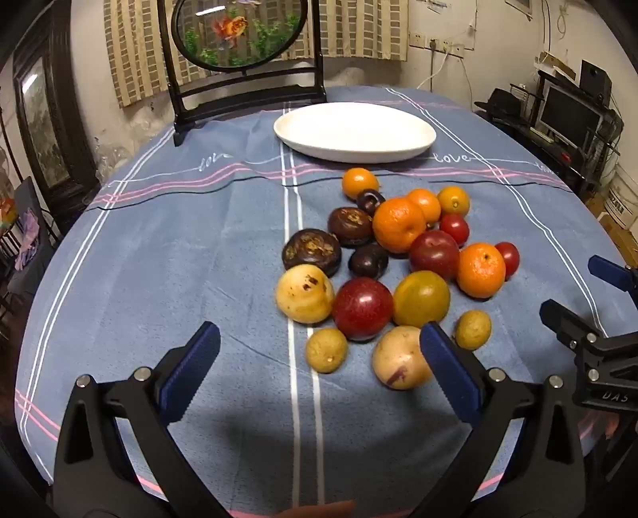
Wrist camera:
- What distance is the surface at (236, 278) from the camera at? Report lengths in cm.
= 19.0
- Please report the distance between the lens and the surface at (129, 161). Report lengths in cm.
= 37.4
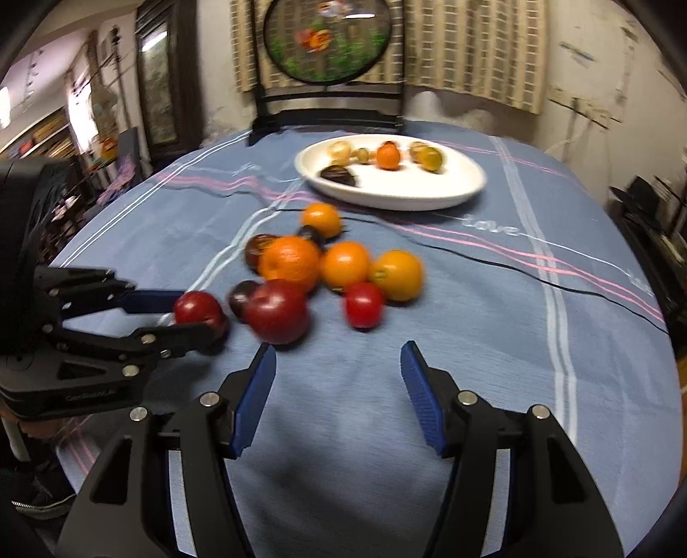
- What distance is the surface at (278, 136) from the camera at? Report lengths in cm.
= 53.2
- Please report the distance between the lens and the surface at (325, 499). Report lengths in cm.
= 9.9
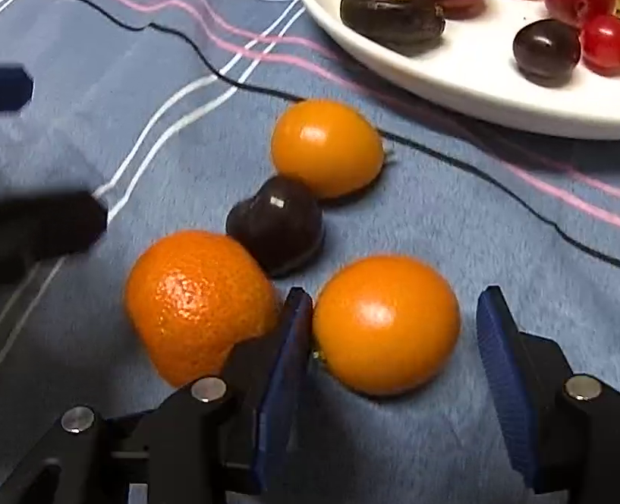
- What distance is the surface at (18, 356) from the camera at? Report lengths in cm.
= 14.8
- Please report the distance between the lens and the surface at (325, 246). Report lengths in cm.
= 15.7
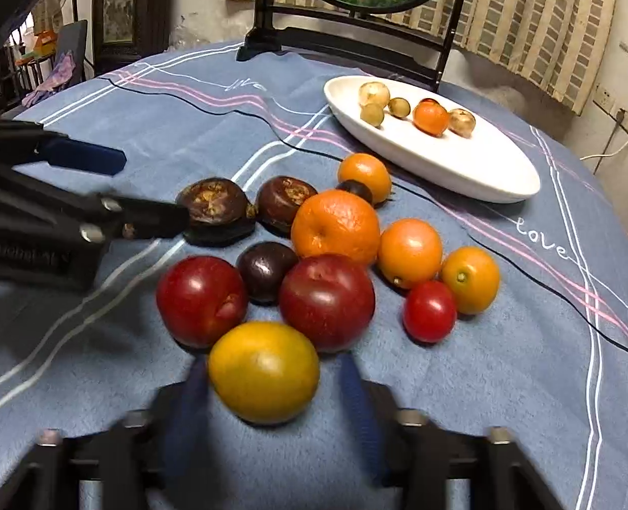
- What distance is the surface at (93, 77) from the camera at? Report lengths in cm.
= 145.8
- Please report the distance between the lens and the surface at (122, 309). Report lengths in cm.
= 13.1
